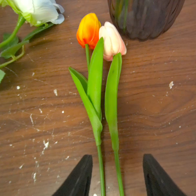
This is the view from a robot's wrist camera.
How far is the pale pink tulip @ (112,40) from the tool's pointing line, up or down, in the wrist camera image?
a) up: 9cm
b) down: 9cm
a
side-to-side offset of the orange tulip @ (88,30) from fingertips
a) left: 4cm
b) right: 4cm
a
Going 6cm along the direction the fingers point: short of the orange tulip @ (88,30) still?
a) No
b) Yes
b
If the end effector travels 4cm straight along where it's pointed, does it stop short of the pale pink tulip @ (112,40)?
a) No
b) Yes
b
